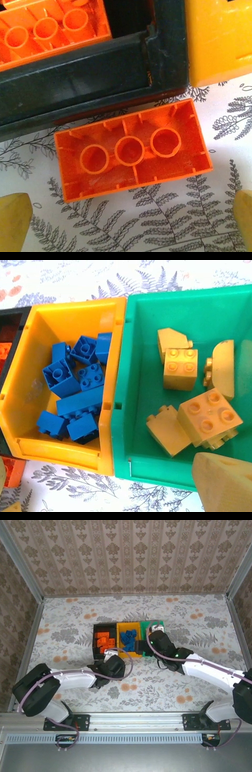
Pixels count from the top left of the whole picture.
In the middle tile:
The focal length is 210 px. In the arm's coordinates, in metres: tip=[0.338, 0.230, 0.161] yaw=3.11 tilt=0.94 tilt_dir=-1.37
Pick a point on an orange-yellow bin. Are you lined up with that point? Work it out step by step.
Orange-yellow bin: at (57, 451)
Where the gripper would land if lowered vertically: (133, 474)
Error right in the image ≈ -0.074 m
Error up in the image ≈ 0.025 m
Image right, in the arm's axes = (cos(yaw), sin(yaw)) = (cos(3.11), sin(3.11)) = (-1.000, 0.032)
Image up, in the arm's axes = (-sin(yaw), cos(yaw)) = (-0.032, -1.000)
Move = error right · image right + error up · image up = -0.074 · (-1.000, 0.032) + 0.025 · (-0.032, -1.000) = (0.073, -0.027) m
Target = tip + move = (0.338, 0.230) + (0.073, -0.027) = (0.411, 0.203) m
Length of the move = √(0.073² + (-0.027)²) = 0.078 m
Lined up (within 0.02 m)? 0.078 ≥ 0.02, so no
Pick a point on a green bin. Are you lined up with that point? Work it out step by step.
Green bin: at (145, 365)
Where the gripper would land if lowered vertically: (133, 474)
Error right in the image ≈ 0.022 m
Error up in the image ≈ 0.128 m
Image right, in the arm's axes = (cos(yaw), sin(yaw)) = (cos(3.11), sin(3.11)) = (-1.000, 0.032)
Image up, in the arm's axes = (-sin(yaw), cos(yaw)) = (-0.032, -1.000)
Move = error right · image right + error up · image up = 0.022 · (-1.000, 0.032) + 0.128 · (-0.032, -1.000) = (-0.026, -0.127) m
Target = tip + move = (0.338, 0.230) + (-0.026, -0.127) = (0.312, 0.103) m
Length of the move = √((-0.026)² + (-0.127)²) = 0.130 m
Lined up (within 0.02 m)? 0.130 ≥ 0.02, so no
